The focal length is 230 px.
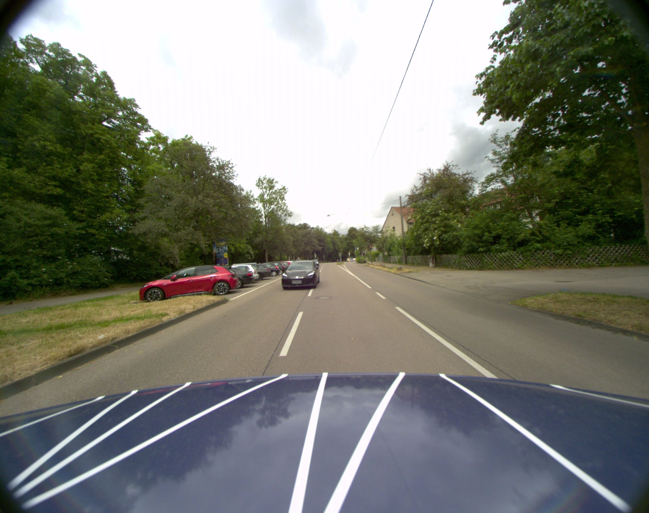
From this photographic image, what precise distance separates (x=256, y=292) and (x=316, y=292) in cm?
332

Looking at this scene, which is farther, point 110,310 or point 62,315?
point 110,310

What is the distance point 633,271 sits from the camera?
11180 mm

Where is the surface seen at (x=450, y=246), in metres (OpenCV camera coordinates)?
(10.56, -1.05, 19.28)

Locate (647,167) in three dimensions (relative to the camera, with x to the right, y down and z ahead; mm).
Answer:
(6213, -1771, 4402)

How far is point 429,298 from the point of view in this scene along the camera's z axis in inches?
355

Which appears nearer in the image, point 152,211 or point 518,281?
point 518,281

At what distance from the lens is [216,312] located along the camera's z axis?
25.1ft

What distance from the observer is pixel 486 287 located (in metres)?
10.1

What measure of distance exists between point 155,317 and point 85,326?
1.53m

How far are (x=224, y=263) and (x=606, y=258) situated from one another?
27.5 meters

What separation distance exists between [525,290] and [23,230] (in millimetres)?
23573

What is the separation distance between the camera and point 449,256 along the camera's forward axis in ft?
63.3

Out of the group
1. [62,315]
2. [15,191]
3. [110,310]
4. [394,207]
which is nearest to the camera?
[62,315]

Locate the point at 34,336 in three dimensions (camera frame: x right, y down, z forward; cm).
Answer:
(-676, 180, 529)

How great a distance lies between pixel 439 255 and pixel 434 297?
13.8 metres

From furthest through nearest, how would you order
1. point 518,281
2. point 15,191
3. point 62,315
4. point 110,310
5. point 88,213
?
1. point 88,213
2. point 15,191
3. point 518,281
4. point 110,310
5. point 62,315

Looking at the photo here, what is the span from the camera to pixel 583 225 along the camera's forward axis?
13.3m

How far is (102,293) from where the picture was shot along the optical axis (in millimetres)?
14999

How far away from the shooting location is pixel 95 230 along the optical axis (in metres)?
15.1

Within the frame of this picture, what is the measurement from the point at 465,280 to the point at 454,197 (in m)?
10.7

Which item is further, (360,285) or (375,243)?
(375,243)

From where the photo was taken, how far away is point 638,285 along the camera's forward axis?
8.11 m
